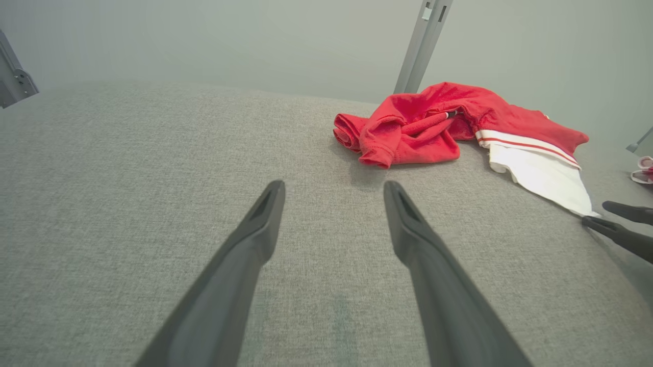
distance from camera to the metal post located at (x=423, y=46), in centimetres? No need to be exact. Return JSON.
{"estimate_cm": 63}
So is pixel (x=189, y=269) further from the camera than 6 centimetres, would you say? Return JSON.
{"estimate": true}
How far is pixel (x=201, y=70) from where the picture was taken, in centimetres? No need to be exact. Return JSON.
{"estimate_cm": 62}
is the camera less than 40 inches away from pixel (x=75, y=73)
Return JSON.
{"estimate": true}
